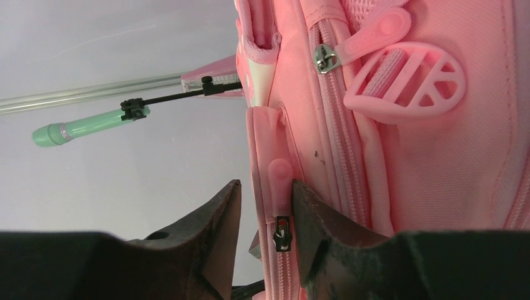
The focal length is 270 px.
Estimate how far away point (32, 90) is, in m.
0.743
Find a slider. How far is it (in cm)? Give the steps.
Location: (282, 236)
Edge pixels: (282, 216), (282, 252)
Size in the image = 252 - 216 = 36 px
Real size: about 1.8 cm
Distance from the camera = focal length * real size / size in the image = 270 * 1.8 / 36 = 13.5 cm
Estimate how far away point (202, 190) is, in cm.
80.8
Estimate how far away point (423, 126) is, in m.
0.117
